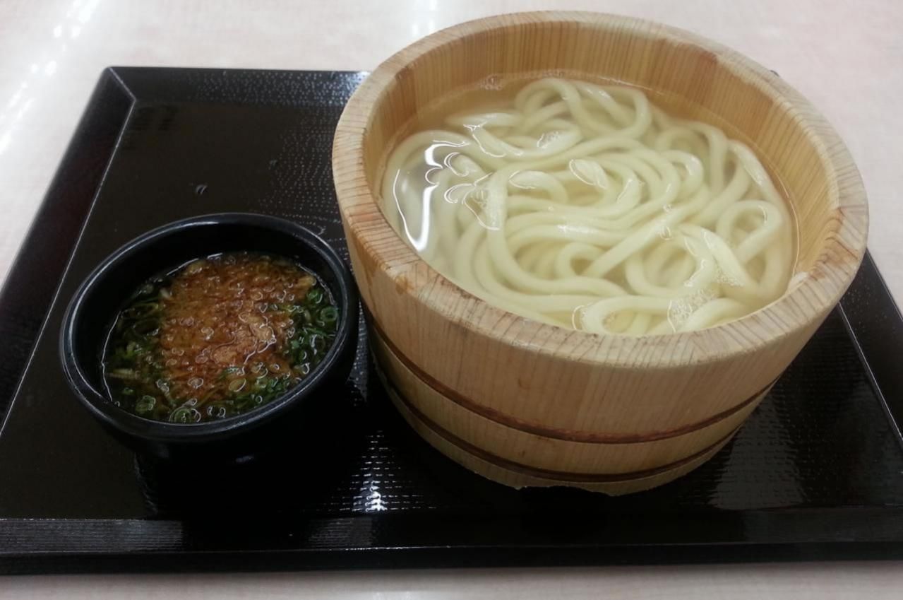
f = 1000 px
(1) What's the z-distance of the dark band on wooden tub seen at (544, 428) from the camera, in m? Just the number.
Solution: 0.395
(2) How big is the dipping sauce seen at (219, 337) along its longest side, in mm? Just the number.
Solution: 106
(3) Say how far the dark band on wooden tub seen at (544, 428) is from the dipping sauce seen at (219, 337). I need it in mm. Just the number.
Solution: 151
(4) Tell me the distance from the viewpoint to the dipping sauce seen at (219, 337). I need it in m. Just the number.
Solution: 0.441
